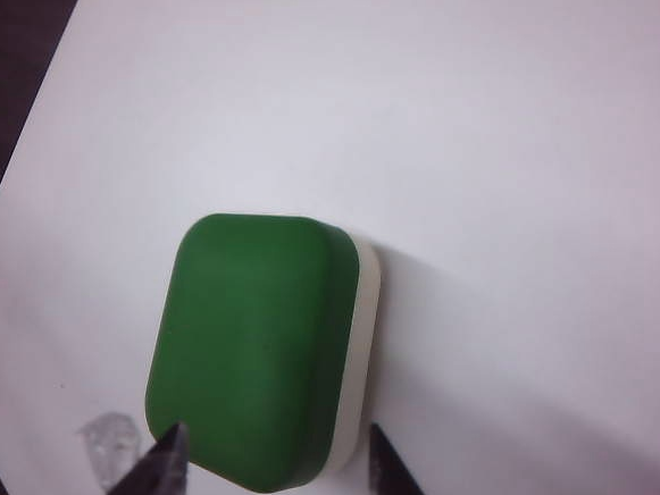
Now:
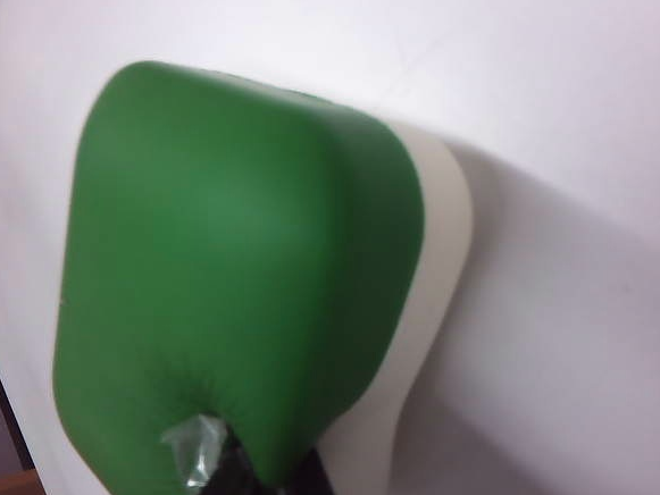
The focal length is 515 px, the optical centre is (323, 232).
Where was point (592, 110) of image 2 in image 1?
[387, 238]
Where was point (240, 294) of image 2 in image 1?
[239, 310]
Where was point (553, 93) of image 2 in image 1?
[373, 231]
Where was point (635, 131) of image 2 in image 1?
[402, 246]
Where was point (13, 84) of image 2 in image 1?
[26, 223]
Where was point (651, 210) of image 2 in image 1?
[410, 278]
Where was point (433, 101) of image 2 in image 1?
hidden
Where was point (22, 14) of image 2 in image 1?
[40, 173]
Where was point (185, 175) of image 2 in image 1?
[213, 263]
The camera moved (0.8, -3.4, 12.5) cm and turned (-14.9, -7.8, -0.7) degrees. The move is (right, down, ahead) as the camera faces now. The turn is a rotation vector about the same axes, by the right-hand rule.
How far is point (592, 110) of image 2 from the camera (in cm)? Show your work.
In image 1: (387, 238)
Lens distortion: small
Corrected for the turn = (387, 238) rotated by (14.9, 7.8, 0.7) degrees = (464, 101)
Parallax in x = 464 − 592 = -128 px
Pixels from centre = 464 − 323 = 141 px
Depth = (focal length × move right − pixels from centre × move ahead) / parallax = (515 × 0.8 − 141 × 12.5) / (-128) = (412 − 1762.5) / (-128) = -1350.5 / (-128) = 10.6 cm
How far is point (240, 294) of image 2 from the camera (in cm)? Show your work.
In image 1: (239, 310)
Lens distortion: small
Corrected for the turn = (239, 310) rotated by (14.9, 7.8, 0.7) degrees = (310, 174)
Parallax in y = 174 − 294 = -120 px
Pixels from centre = 174 − 232 = -58 px
Depth = (focal length × move down − pixels from centre × move ahead) / parallax = (515 × (-3.4) − (-58) × 12.5) / (-120) = (-1751 − (-725)) / (-120) = -1026 / (-120) = 8.6 cm
